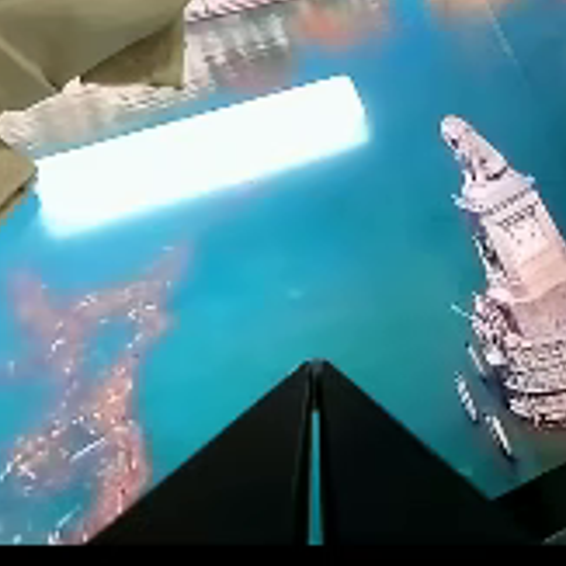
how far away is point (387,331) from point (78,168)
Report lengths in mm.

Around 216 mm, point to point.

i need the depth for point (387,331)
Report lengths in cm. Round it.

Looks like 53 cm.

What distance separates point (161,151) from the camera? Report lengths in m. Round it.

Around 0.52 m.

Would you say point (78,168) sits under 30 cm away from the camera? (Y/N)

N.

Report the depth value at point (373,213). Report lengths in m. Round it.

Estimated at 0.54 m.

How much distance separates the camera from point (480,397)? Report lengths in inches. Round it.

That's 21 in.

